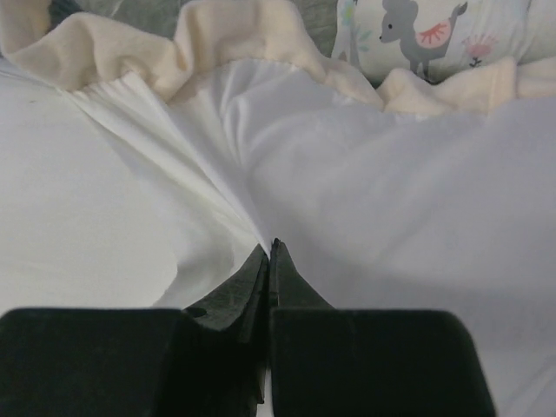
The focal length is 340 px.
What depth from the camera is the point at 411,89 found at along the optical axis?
24.5cm

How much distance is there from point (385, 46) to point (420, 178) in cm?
15.2

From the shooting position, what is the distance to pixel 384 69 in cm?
30.7

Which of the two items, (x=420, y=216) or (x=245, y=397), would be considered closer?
(x=245, y=397)

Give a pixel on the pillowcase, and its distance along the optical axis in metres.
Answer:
(373, 208), 0.206 metres

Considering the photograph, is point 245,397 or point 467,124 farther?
point 467,124

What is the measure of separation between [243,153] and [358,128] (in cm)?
7.7

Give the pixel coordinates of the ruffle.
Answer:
(217, 36)

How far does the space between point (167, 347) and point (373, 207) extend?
18.6 centimetres

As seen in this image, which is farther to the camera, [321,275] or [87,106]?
[87,106]

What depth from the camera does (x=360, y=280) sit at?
0.633ft

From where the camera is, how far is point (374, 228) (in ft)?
0.66

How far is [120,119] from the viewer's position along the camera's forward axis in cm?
22.6

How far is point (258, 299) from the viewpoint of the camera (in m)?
0.09

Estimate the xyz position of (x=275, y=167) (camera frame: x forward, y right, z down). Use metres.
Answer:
(0.211, -0.006, -0.024)

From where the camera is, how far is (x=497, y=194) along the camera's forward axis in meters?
0.21

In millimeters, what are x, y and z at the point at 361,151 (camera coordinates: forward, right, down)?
(217, 49, -35)

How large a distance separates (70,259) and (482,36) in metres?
0.35

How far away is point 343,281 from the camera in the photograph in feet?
0.63
